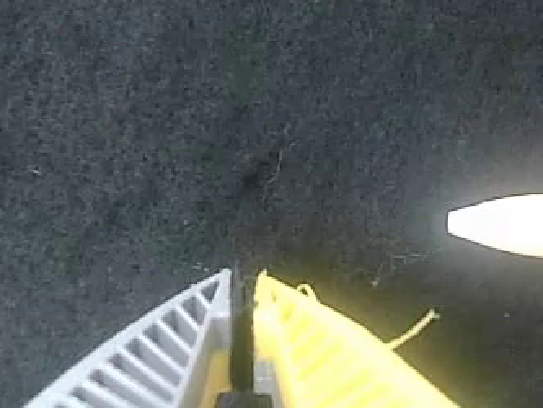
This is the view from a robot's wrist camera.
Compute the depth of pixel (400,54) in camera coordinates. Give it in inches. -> Around 5.9 inches.
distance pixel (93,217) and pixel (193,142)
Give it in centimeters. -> The distance is about 2.6 centimeters.
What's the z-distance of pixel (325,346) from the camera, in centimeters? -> Estimated at 11.4 centimeters.
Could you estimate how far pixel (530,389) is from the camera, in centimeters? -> Looks like 14.6 centimeters.
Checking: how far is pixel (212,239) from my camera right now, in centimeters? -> The camera is 15.5 centimeters from pixel (212,239).
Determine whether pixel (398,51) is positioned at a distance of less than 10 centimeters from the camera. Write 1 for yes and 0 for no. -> 0
